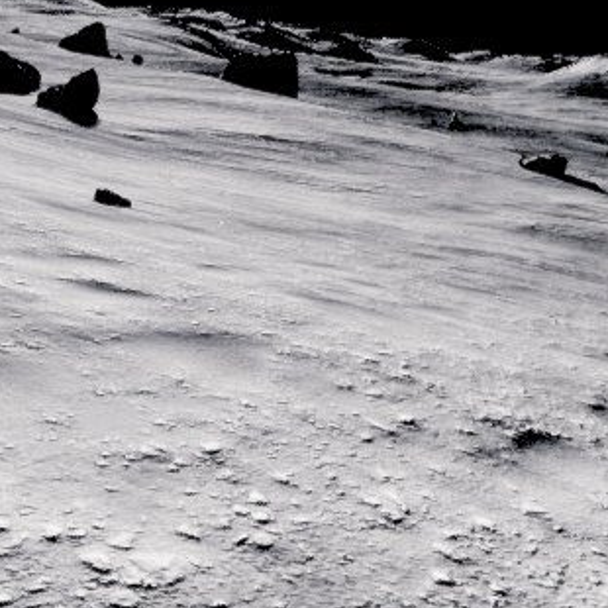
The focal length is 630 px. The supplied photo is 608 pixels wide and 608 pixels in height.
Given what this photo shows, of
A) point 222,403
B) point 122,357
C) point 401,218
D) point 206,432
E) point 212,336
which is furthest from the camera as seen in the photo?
point 401,218

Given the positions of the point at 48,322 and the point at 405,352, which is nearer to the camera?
the point at 48,322

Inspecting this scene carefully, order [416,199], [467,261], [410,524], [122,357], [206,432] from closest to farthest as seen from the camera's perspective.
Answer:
[410,524] < [206,432] < [122,357] < [467,261] < [416,199]

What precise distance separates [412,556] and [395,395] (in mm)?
1779

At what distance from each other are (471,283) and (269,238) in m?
3.54

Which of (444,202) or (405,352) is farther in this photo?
(444,202)

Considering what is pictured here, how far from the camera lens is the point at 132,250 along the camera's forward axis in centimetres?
673

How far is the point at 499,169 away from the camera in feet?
126

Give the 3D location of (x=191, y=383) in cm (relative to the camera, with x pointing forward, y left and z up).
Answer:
(339, 60, -44)

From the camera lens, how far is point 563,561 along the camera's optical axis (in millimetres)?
2450

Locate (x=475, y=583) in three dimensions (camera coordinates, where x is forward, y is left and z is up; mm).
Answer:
(2165, -629, -1024)

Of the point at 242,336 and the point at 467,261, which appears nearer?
the point at 242,336

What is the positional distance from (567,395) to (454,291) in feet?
15.4

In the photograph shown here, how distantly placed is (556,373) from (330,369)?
2.59 m

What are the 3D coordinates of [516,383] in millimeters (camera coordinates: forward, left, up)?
(4958, -1738, -657)

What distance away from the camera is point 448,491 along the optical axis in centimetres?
284

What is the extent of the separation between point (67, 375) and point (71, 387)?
0.48 ft

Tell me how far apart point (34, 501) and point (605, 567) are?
87.9 inches

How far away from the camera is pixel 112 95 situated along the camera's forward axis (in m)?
53.4

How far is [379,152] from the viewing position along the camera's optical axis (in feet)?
120

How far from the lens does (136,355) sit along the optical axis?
360cm

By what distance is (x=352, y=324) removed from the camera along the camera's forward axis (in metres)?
5.63

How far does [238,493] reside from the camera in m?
2.39
